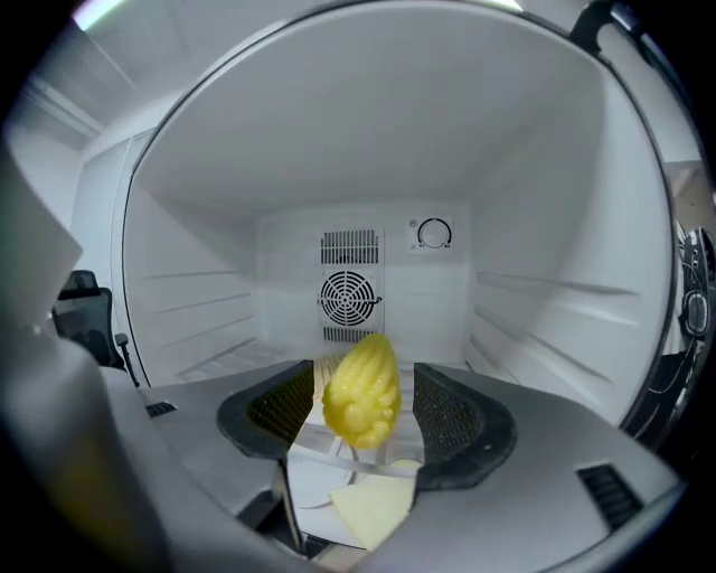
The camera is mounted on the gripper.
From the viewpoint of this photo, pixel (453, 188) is 15.3 centimetres away.
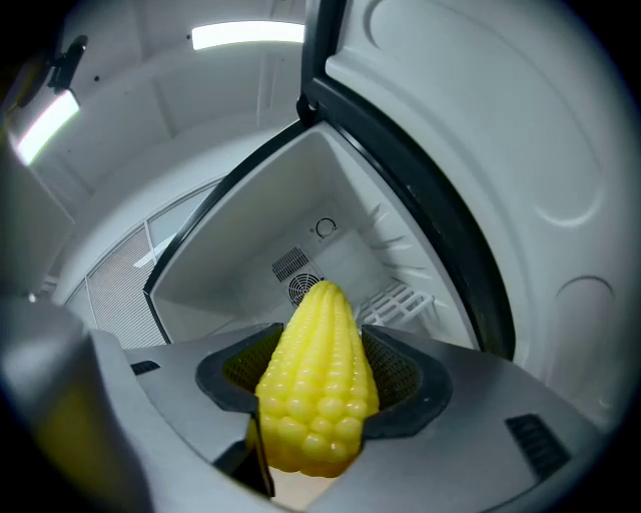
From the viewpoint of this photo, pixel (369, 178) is 13.0 centimetres away.
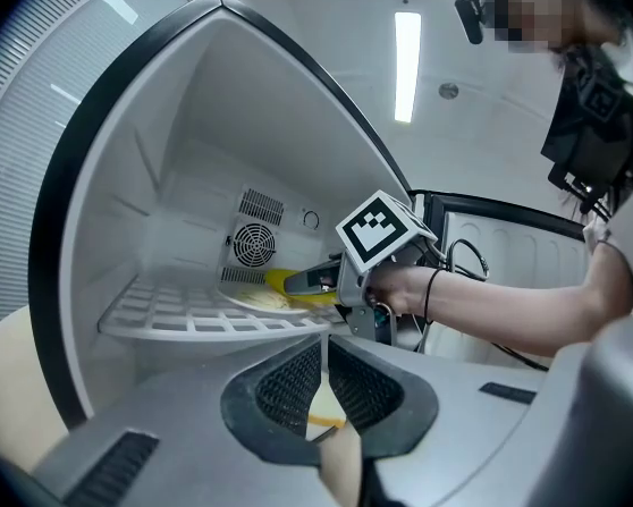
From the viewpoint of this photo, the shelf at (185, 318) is 13.4 centimetres away.
